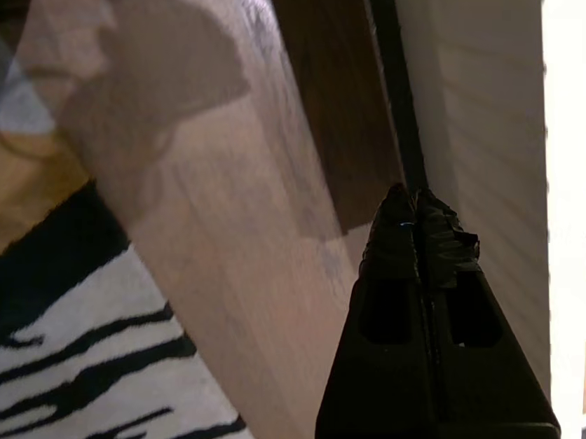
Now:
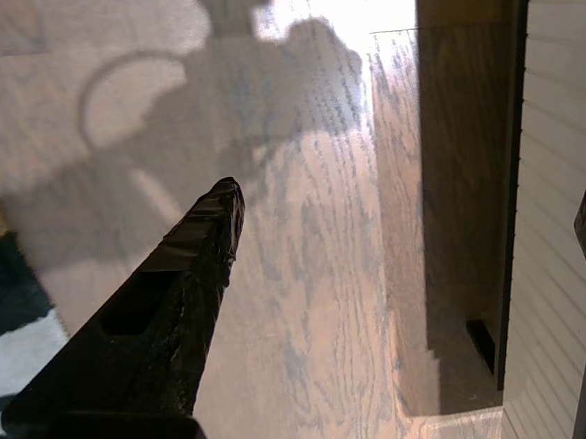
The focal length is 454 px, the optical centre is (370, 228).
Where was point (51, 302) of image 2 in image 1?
[129, 237]
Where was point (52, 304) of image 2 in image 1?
[130, 239]
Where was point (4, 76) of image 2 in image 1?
[72, 47]
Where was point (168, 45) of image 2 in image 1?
[198, 2]
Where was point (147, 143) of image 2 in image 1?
[191, 87]
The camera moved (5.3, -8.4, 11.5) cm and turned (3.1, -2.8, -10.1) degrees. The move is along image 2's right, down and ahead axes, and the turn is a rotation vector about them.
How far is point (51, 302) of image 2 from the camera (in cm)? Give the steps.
Match in image 1: (129, 237)
Lens distortion: small
Without the rotation = (129, 237) rotated by (-3.1, 2.8, 10.1) degrees = (157, 221)
Shift in x = 157 − 51 = 106 px
Pixels from centre = 157 − 370 = -213 px
Depth = (focal length × move right − pixels from centre × move ahead) ÷ shift = (454 × 5.3 − (-213) × 11.5) ÷ 106 = (2406.2 − (-2449.5)) ÷ 106 = 4855.7 ÷ 106 = 45.8 cm
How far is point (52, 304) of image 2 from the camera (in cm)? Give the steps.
Match in image 1: (130, 239)
Lens distortion: small
Without the rotation = (130, 239) rotated by (-3.1, 2.8, 10.1) degrees = (157, 224)
Shift in x = 157 − 52 = 105 px
Pixels from centre = 157 − 370 = -213 px
Depth = (focal length × move right − pixels from centre × move ahead) ÷ shift = (454 × 5.3 − (-213) × 11.5) ÷ 105 = (2406.2 − (-2449.5)) ÷ 105 = 4855.7 ÷ 105 = 46.2 cm
